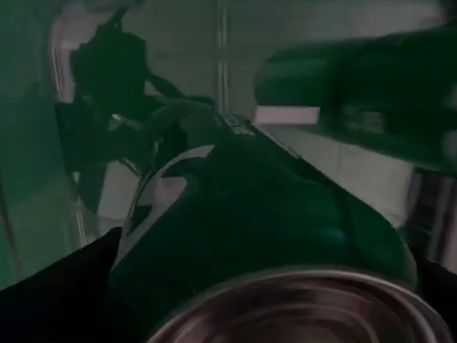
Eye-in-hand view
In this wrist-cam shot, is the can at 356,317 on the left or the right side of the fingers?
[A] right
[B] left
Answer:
A
